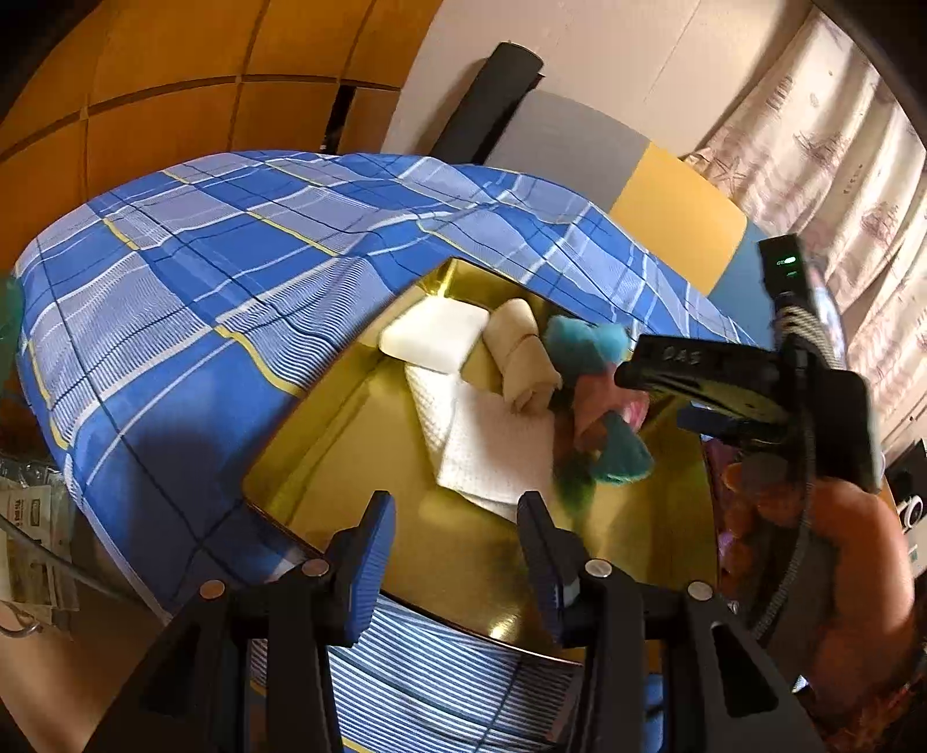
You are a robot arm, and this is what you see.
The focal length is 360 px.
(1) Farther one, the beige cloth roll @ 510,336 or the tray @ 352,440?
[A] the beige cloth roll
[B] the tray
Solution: A
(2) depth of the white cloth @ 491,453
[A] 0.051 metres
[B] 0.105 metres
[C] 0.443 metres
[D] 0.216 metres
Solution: D
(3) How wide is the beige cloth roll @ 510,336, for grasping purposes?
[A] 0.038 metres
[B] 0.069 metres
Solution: A
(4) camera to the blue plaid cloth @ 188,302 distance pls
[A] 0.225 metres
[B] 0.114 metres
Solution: A
